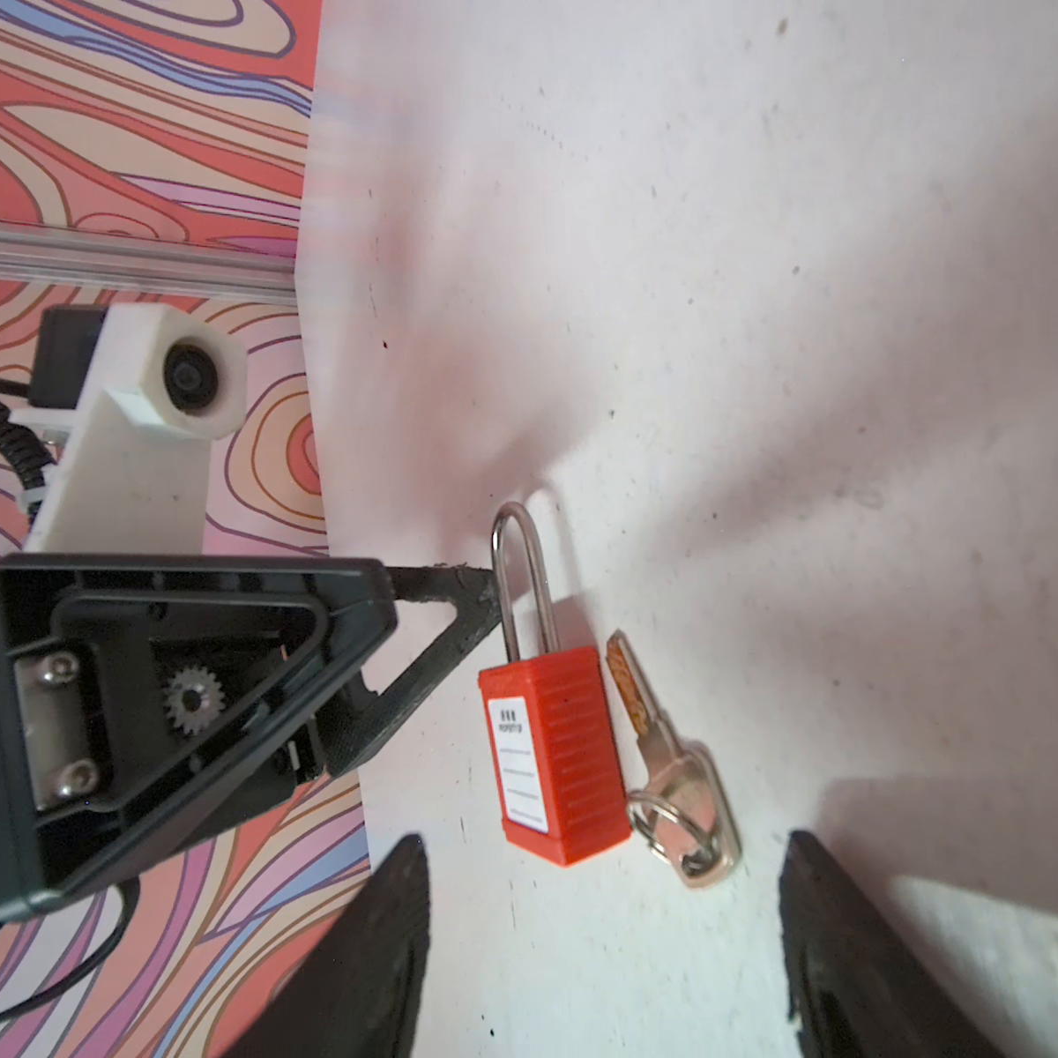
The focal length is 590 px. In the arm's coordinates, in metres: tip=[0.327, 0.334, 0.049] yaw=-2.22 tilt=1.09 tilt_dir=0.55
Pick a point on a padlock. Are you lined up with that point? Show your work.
Padlock: at (543, 696)
Going straight down, the gripper lands at: (746, 801)
Error right in the picture ≈ -0.048 m
Error up in the picture ≈ 0.006 m
Picture right, in the arm's axes = (cos(yaw), sin(yaw)) = (cos(-2.22), sin(-2.22)) = (-0.605, -0.797)
Picture up, in the arm's axes = (-sin(yaw), cos(yaw)) = (0.797, -0.605)
Move = error right * picture right + error up * picture up = -0.048 * (-0.605, -0.797) + 0.006 * (0.797, -0.605) = (0.034, 0.035) m
Target = tip + move = (0.327, 0.334) + (0.034, 0.035) = (0.361, 0.369) m
Length of the move = sqrt(0.034^2 + 0.035^2) = 0.049 m
Lined up (within 0.02 m)? 0.049 >= 0.02, so no
